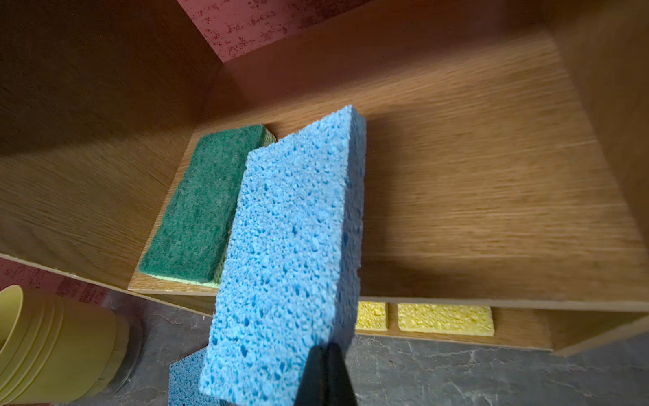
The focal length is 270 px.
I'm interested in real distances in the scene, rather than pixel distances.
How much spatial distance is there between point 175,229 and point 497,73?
0.231 meters

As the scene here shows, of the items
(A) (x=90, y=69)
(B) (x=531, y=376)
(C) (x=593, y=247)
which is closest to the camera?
(C) (x=593, y=247)

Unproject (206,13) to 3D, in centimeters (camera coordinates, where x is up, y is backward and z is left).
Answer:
(29.6, -45.9, 19.8)

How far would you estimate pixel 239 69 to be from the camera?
30.7 cm

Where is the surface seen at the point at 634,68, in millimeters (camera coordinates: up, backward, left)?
(46, -103, -113)

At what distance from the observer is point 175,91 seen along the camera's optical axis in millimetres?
268

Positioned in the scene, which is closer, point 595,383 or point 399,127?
point 399,127

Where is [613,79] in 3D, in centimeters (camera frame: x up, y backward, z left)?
(4.7, -11.4, -11.7)

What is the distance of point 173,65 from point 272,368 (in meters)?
0.280

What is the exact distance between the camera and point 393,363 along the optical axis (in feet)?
0.883

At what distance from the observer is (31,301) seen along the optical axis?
0.304 metres

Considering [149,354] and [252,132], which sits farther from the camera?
[149,354]

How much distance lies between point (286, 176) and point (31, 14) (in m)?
0.204

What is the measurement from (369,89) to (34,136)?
0.225 metres

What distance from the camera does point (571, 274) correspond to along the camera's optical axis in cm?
11.0

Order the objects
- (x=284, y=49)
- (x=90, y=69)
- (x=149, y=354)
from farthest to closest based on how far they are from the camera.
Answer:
1. (x=149, y=354)
2. (x=284, y=49)
3. (x=90, y=69)

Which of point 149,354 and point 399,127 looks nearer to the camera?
point 399,127

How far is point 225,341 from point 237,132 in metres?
0.150

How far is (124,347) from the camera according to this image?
37.9 cm

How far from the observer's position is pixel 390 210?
0.506ft

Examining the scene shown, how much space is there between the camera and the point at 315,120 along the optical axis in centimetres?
21.7

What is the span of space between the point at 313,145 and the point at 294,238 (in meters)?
0.042

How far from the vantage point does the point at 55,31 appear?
0.609ft
